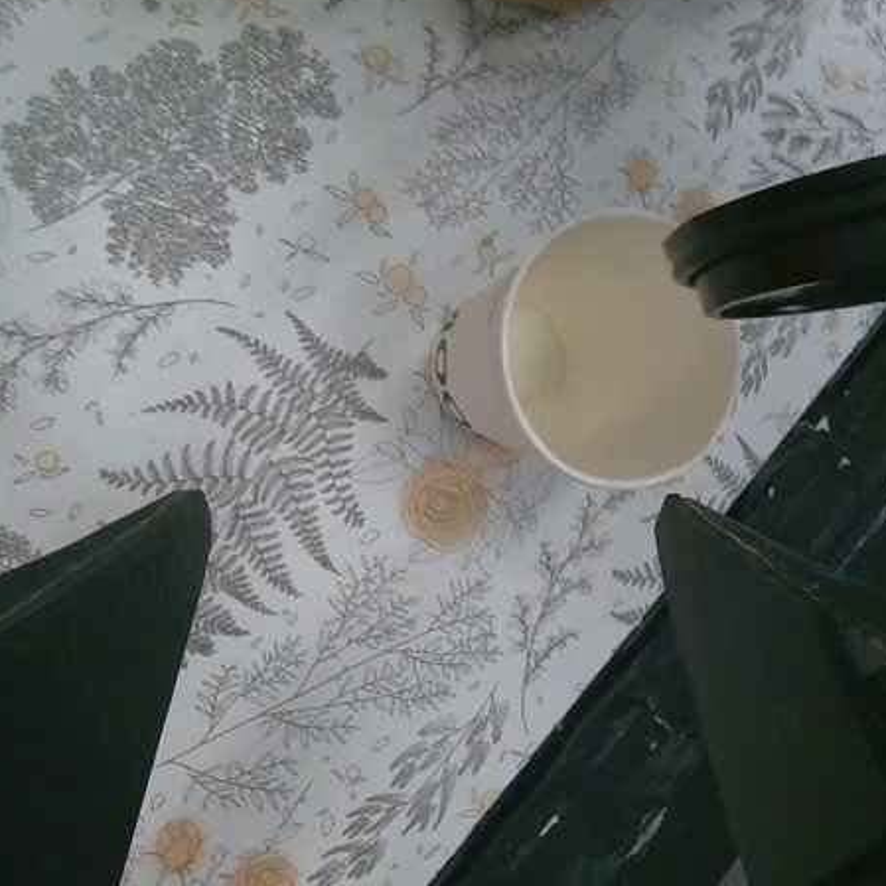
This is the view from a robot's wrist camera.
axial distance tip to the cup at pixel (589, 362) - 15 cm.
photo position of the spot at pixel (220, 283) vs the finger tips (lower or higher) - Higher.
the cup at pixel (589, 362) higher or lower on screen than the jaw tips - Higher.
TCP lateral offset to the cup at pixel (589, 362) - Right by 6 cm.
